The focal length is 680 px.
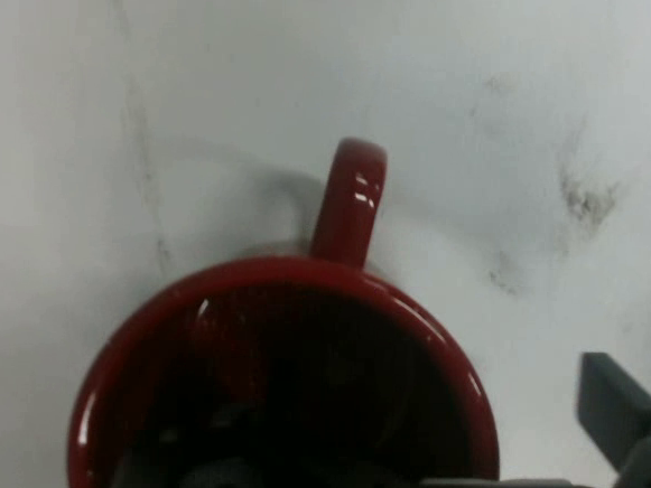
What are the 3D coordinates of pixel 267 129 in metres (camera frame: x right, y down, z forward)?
(-0.020, -0.039, 0.229)

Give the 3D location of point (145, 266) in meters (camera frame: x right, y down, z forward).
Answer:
(-0.063, 0.008, 0.236)

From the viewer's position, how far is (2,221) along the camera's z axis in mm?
234

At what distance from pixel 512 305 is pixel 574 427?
5.0cm

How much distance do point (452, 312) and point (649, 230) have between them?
0.234 ft

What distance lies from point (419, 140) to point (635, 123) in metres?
0.071

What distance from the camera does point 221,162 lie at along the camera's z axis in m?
0.231

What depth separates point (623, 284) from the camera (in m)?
0.235

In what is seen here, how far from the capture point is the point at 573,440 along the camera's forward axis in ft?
0.796

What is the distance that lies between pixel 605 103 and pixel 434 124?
0.056 m

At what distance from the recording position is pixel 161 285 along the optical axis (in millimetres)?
237

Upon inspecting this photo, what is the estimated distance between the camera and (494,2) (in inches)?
8.78

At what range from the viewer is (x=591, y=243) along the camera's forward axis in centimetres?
23.3

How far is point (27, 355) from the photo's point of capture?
9.47 inches

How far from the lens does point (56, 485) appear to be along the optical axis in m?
0.247

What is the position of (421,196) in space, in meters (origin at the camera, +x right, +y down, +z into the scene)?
(0.033, -0.016, 0.232)

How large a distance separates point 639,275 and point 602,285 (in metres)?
0.013
